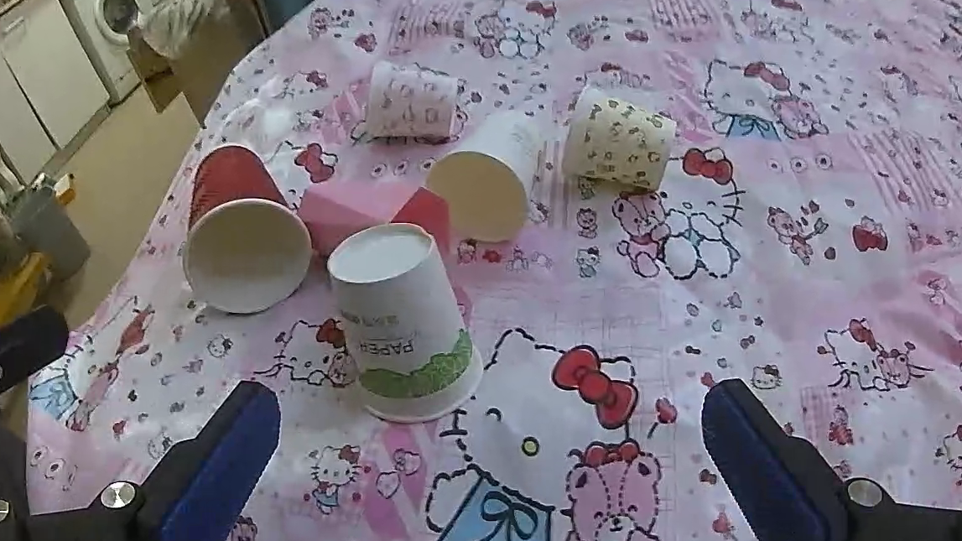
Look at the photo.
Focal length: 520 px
[request] The pink block near (335, 208) is where the small white paper cup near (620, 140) has to end up. Which way does it move, left or right?
[reply] left
[request] Is the small white paper cup more than 18 cm wide from edge to edge?
[reply] no
